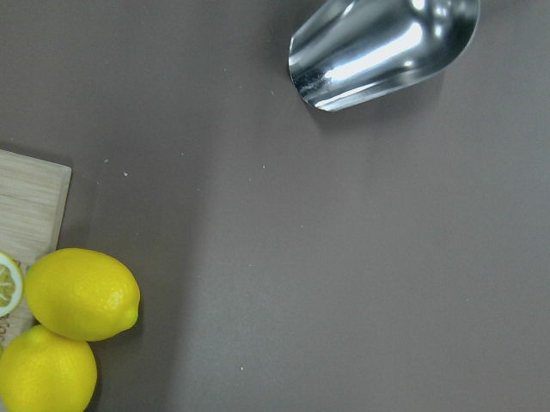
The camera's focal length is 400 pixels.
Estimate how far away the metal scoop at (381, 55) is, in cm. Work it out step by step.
Actual span: about 13.3 cm
Endpoints: (289, 55), (458, 55)
Apparent span = 458 - 289 = 169 px
Depth = focal length * actual span / apparent span = 400 * 13.3 / 169 = 31.5 cm
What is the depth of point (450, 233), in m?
0.357
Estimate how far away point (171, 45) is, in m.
0.338
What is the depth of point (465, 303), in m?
0.362
